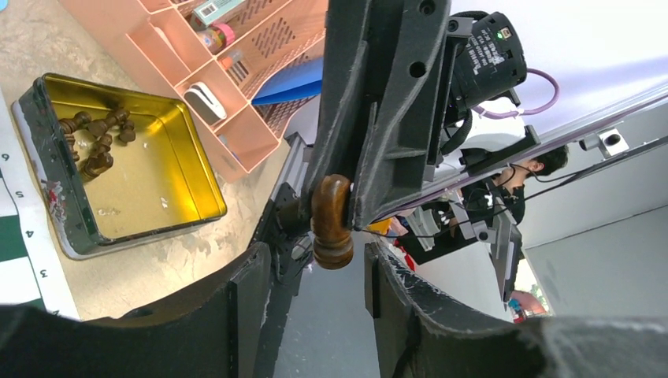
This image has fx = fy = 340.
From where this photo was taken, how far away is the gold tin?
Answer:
443 mm
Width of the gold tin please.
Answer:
185 mm
